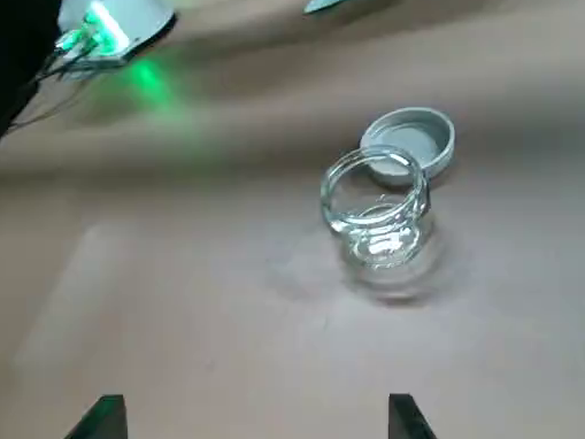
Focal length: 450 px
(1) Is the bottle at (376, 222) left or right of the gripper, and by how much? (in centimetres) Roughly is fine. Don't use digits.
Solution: Right by eight centimetres
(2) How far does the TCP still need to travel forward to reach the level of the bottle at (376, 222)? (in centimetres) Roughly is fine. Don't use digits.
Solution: Nineteen centimetres
